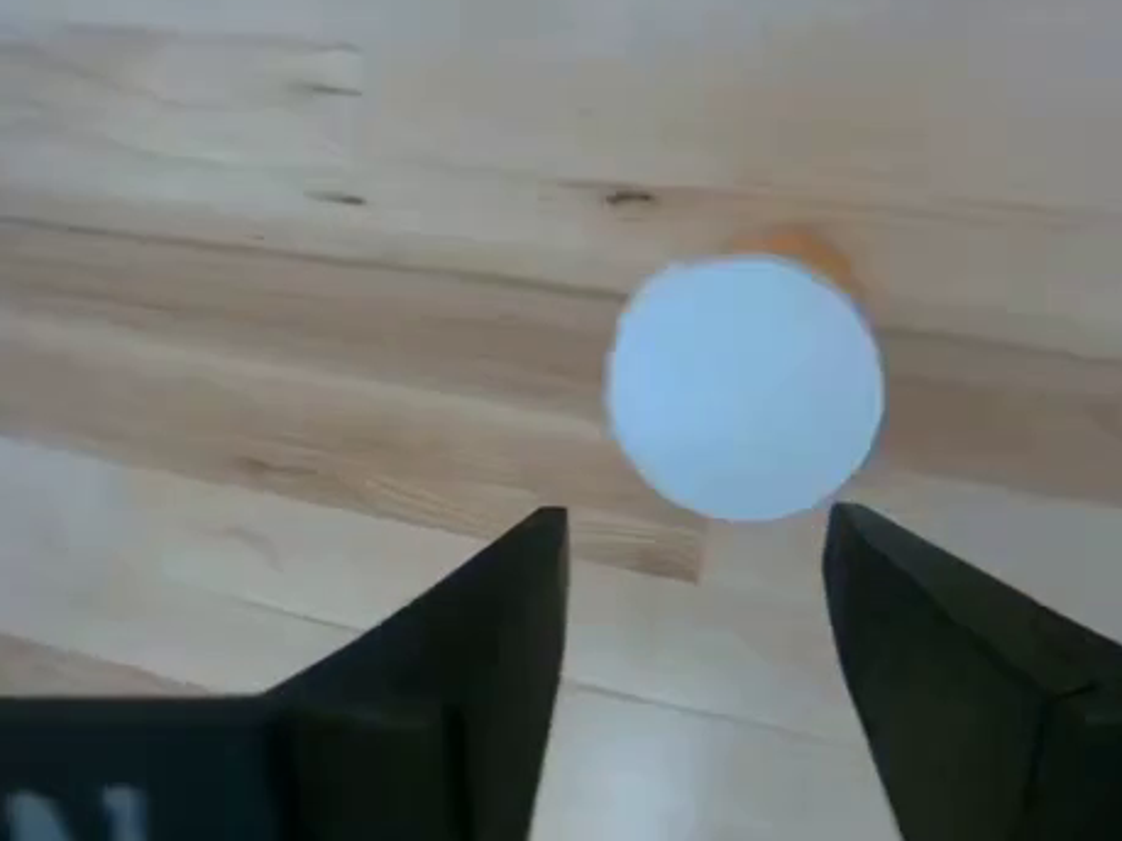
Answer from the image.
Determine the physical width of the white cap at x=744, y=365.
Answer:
~0.044 metres.
